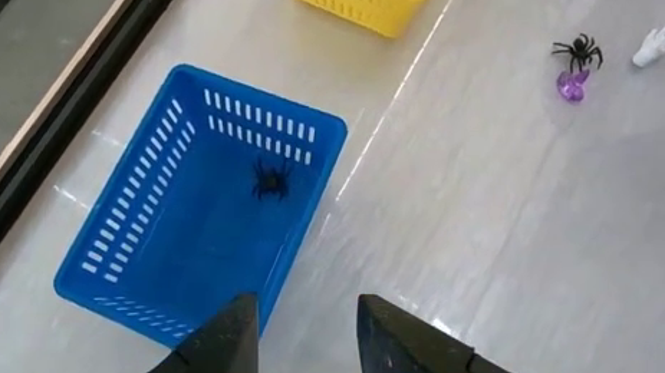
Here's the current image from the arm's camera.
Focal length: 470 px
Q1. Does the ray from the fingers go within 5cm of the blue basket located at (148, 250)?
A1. No.

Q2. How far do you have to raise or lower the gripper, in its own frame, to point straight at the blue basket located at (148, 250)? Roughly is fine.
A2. 6cm down.

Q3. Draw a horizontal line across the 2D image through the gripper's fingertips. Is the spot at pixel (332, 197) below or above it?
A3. Above.

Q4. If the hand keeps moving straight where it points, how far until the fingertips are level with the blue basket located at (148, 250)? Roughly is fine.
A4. Approx. 19cm.

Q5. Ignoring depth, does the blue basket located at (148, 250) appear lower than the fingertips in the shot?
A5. No.

